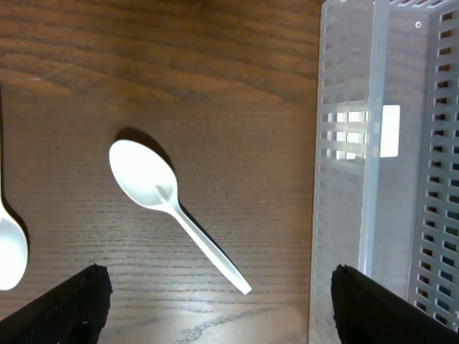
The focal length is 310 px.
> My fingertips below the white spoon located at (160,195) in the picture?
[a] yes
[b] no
a
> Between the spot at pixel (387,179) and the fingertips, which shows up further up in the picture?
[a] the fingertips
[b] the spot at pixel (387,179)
b
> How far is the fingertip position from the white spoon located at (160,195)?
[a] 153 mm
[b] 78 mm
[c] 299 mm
a
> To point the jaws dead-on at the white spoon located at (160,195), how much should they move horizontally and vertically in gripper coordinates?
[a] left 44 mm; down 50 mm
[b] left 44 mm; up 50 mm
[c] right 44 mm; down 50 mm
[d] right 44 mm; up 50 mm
a
